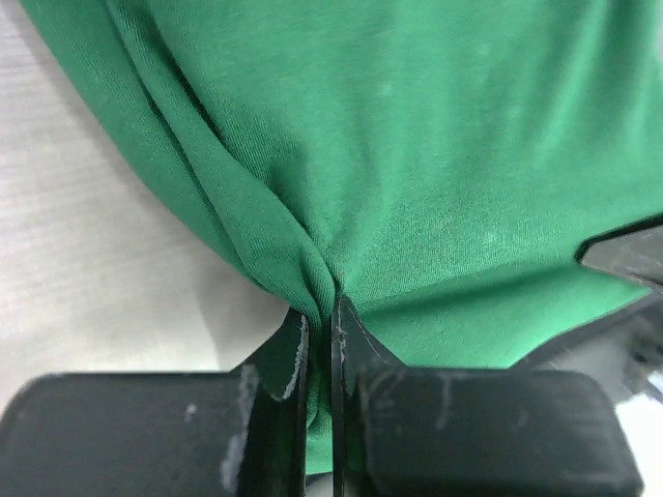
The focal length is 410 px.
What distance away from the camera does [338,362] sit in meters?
0.085

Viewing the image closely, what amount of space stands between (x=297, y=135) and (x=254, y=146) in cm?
1.5

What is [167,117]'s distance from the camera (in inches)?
4.81

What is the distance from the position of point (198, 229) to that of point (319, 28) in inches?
3.03

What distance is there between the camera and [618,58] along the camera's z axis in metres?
0.190

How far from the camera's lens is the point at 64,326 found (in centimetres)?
13.7

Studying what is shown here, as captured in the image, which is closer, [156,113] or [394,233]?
[156,113]

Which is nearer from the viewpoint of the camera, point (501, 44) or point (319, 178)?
point (319, 178)

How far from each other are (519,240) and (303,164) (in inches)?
3.88

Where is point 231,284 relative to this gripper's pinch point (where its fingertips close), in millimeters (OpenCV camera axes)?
(-36, -5, 10)

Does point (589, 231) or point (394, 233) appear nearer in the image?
point (394, 233)

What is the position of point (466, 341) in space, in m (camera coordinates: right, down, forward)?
(0.056, 0.038, 0.170)

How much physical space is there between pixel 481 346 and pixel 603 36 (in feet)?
0.506

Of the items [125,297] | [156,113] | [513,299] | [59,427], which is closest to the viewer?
[59,427]

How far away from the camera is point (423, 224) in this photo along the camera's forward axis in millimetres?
157

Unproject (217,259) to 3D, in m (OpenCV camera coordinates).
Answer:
(-0.043, 0.003, 0.153)

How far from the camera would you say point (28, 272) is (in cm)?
12.7

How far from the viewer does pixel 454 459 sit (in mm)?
30

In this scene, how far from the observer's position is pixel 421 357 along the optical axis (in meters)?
0.163

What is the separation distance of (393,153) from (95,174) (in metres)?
0.100

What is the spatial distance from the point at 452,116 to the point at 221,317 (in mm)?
121

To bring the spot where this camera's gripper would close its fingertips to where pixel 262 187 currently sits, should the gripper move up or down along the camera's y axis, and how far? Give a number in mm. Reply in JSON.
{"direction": "up", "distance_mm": 39}

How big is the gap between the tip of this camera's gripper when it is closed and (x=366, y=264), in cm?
2.1

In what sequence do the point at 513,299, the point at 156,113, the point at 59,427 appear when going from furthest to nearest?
the point at 513,299 → the point at 156,113 → the point at 59,427

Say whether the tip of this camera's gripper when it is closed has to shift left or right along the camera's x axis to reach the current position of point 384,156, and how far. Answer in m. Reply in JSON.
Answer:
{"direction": "right", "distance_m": 0.022}

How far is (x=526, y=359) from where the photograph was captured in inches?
11.06

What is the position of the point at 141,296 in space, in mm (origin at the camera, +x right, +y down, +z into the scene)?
(-69, 16, 145)
